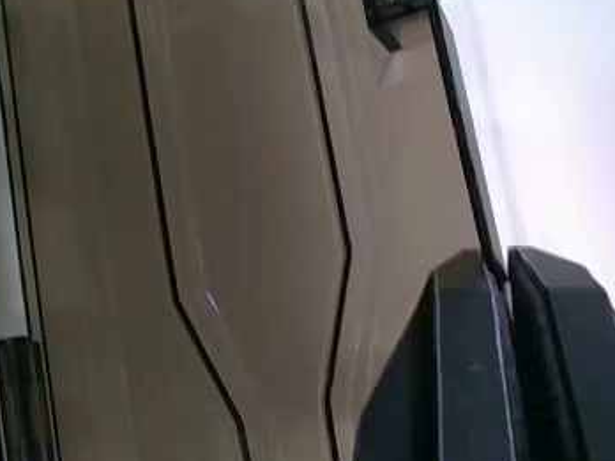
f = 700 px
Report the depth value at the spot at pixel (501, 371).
The camera is 6.5 cm from the spot at pixel (501, 371).

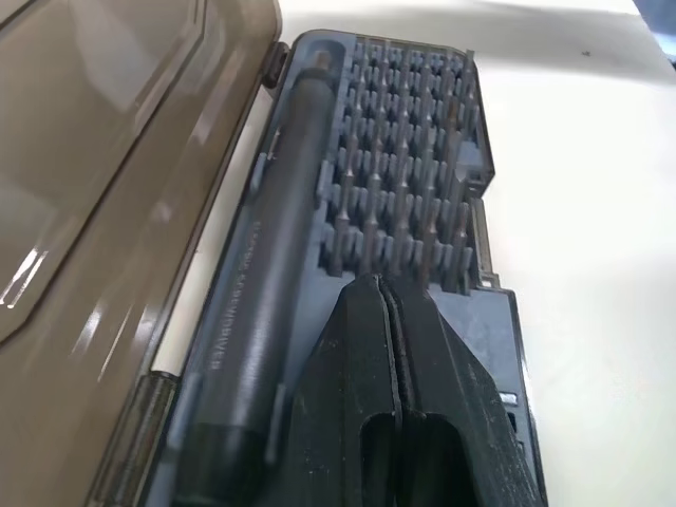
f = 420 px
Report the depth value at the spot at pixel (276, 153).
The camera is 12.7 cm from the spot at pixel (276, 153).

